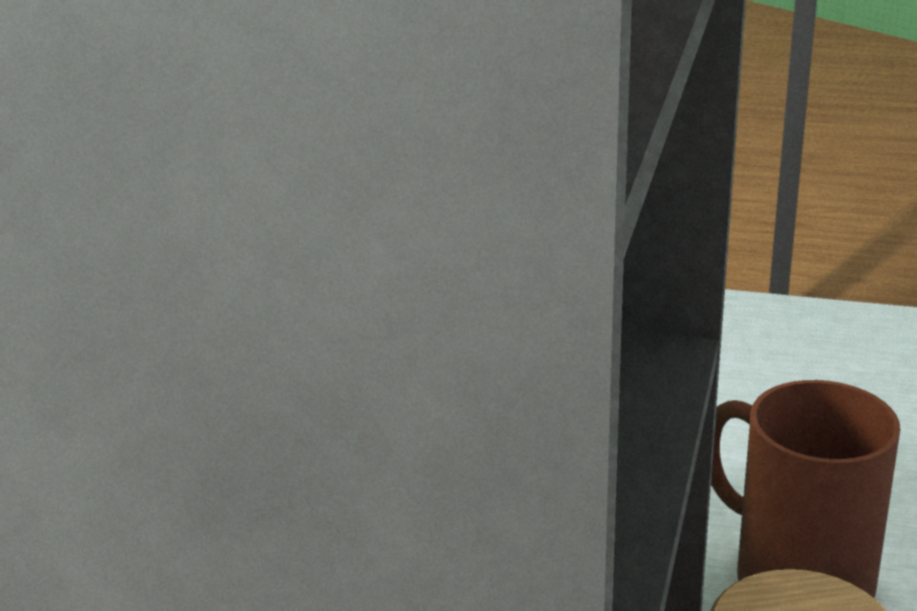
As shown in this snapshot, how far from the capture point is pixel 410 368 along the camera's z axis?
1.017 ft

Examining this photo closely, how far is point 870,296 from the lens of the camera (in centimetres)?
292.6

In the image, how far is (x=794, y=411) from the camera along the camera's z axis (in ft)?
2.60

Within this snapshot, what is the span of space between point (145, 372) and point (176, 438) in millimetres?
18

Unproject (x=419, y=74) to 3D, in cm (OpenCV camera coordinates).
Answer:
(-0.7, -4.3, 27.6)

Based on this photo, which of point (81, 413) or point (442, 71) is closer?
point (442, 71)

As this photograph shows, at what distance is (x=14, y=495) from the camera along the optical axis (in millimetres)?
360

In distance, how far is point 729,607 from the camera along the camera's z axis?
605 millimetres

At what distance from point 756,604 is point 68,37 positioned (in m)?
0.41

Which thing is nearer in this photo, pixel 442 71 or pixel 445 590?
pixel 442 71

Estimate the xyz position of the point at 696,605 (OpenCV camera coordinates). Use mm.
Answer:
(114, 143, 701)

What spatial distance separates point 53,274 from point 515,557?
0.393 ft

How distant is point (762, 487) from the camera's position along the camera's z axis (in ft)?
2.47

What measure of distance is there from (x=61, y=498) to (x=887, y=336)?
775mm

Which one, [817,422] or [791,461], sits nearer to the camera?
[791,461]

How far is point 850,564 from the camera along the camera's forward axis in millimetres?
757

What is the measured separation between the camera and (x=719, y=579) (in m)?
0.81
